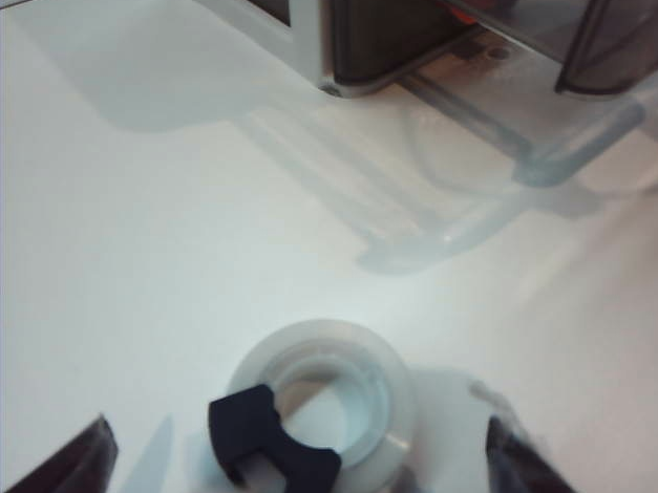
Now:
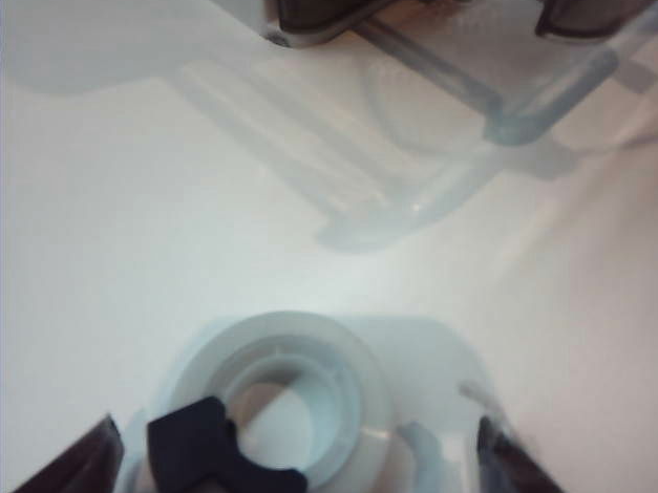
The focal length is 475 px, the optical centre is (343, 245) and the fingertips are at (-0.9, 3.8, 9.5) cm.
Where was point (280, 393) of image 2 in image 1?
[319, 391]
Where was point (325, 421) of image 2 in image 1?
[358, 415]
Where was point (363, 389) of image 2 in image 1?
[393, 390]
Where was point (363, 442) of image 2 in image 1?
[390, 434]
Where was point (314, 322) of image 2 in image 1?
[352, 330]
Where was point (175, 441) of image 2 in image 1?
[232, 419]
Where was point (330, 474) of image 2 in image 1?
[360, 458]
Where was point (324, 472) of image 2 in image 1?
[355, 456]
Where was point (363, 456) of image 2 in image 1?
[390, 446]
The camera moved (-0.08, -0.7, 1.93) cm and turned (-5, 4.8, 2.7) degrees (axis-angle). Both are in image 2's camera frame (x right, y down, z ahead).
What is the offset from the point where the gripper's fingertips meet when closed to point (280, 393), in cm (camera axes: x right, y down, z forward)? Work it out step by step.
In image 1: (319, 391)
Lens distortion: small
With the camera's turn undone = (319, 391) rotated by (5, -4.8, -2.7) degrees = (286, 349)
Parallax in y = 349 - 393 = -44 px
Pixels from centre = 349 - 245 = 104 px
Depth = (focal length · move down - pixels from centre · move ahead) / parallax = (475 · (-0.7) - 104 · 1.93) / (-44) = (-332.5 - 200.72) / (-44) = -533.22 / (-44) = 12.1 cm
Right of the camera = (x - centre x) · depth / focal length = (280 - 343) · 12.1 / 475 = -1.6 cm
Down from the camera = (y - centre y) · depth / focal length = (393 - 245) · 12.1 / 475 = 3.8 cm
From the fingertips = (right, down, depth) - fingertips = (-1.6, 3.8, 12.1) - (-0.9, 3.8, 9.5) = (-0.7, 0.0, 2.6) cm
If I closed now, would that point be between the fingertips? no
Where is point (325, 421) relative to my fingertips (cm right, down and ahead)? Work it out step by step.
In image 1: (358, 415)
Lens distortion: small
With the camera's turn undone = (358, 415) rotated by (5, -4.8, -2.7) degrees = (325, 370)
Parallax in y = 370 - 421 = -51 px
Pixels from centre = 370 - 245 = 125 px
Depth = (focal length · move down - pixels from centre · move ahead) / parallax = (475 · (-0.7) - 125 · 1.93) / (-51) = (-332.5 - 241.25) / (-51) = -573.75 / (-51) = 11.2 cm
Right of the camera = (x - centre x) · depth / focal length = (325 - 343) · 11.2 / 475 = -0.4 cm
Down from the camera = (y - centre y) · depth / focal length = (421 - 245) · 11.2 / 475 = 4.1 cm
From the fingertips = (right, down, depth) - fingertips = (-0.4, 4.1, 11.2) - (-0.9, 3.8, 9.5) = (0.5, 0.3, 1.7) cm
If I closed now, would that point be between the fingertips? maybe
